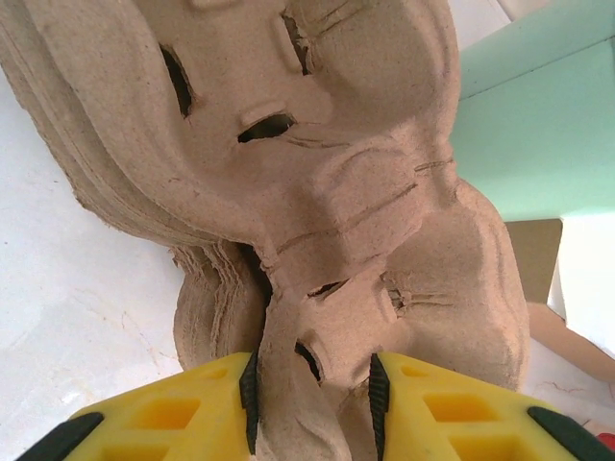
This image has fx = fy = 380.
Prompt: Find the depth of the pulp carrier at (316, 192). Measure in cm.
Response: 8.8 cm

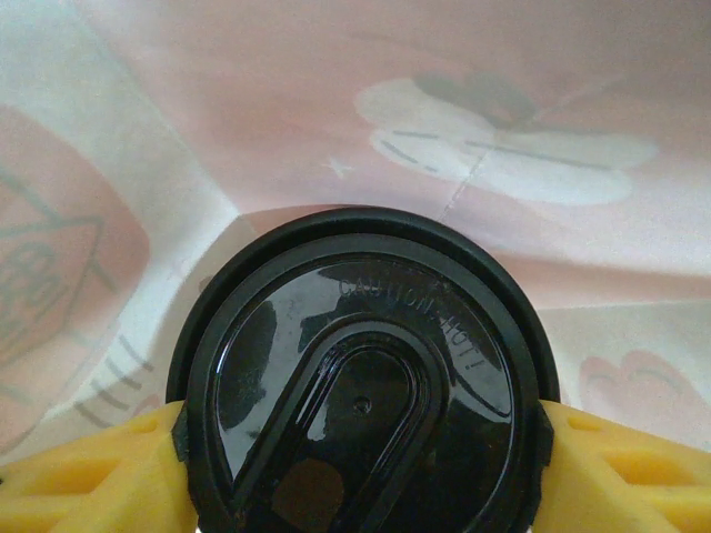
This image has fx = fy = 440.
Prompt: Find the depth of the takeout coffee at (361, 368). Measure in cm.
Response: 9.0 cm

